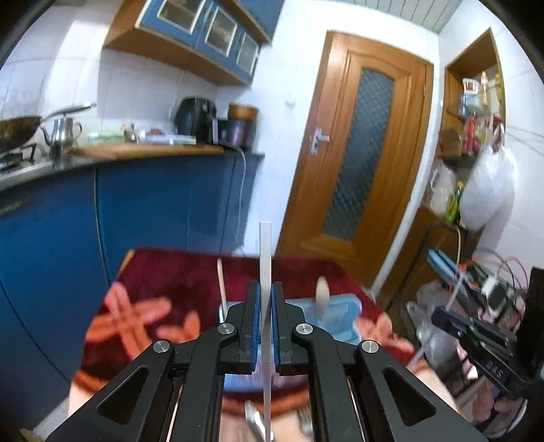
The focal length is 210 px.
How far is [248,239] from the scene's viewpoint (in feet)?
5.92

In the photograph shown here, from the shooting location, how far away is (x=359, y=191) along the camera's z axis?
134.9 centimetres

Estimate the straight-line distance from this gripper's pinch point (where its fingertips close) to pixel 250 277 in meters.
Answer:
0.33

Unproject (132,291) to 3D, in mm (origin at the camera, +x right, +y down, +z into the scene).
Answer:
(-245, 107, 313)

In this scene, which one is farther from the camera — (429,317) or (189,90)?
(189,90)

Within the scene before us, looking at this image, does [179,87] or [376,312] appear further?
[179,87]

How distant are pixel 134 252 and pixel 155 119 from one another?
1.03 metres

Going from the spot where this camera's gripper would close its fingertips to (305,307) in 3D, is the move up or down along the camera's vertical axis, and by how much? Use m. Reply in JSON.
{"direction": "down", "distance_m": 0.060}

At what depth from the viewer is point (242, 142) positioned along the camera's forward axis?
1323mm

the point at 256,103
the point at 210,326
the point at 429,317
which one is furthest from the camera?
the point at 256,103

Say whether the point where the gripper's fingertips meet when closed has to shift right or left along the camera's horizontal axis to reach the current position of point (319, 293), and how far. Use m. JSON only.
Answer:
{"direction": "right", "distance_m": 0.064}

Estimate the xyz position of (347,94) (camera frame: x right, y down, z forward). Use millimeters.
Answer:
(534, -924, 1109)

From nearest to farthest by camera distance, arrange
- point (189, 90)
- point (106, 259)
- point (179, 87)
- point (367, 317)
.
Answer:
point (367, 317) < point (106, 259) < point (179, 87) < point (189, 90)

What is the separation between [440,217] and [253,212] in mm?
1365

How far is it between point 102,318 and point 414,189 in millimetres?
1699

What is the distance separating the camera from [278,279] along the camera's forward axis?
466 mm

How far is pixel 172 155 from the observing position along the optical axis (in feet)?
2.26

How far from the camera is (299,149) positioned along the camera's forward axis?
4.665ft

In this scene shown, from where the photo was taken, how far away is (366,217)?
4.563 feet

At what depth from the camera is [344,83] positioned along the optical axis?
108.1cm

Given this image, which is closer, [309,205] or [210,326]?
[210,326]

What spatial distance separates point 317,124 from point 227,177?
2.258ft

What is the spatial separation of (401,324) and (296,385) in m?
0.51

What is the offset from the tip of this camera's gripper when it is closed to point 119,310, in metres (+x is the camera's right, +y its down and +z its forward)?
(-0.244, 0.094, 0.135)

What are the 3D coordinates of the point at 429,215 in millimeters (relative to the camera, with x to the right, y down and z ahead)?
(961, -105, 970)

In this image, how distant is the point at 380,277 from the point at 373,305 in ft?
4.04

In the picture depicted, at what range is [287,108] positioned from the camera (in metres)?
1.34
